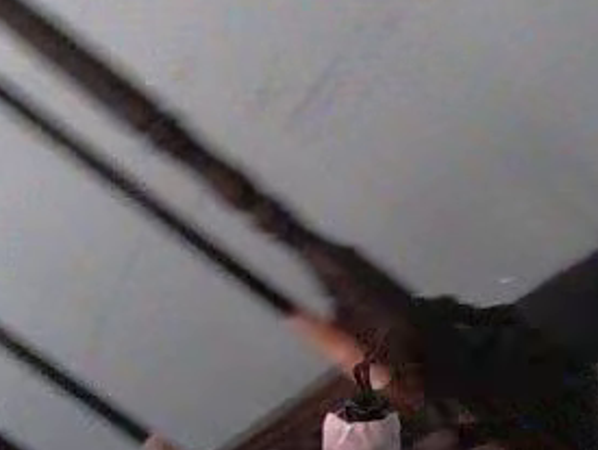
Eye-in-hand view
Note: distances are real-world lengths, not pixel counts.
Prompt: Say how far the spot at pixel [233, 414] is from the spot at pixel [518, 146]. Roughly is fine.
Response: ~35 centimetres

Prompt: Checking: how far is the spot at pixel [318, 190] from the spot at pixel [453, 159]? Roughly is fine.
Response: ~8 centimetres

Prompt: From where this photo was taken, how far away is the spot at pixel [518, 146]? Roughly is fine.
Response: ~42 centimetres

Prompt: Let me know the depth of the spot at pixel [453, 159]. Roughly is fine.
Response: ~43 centimetres

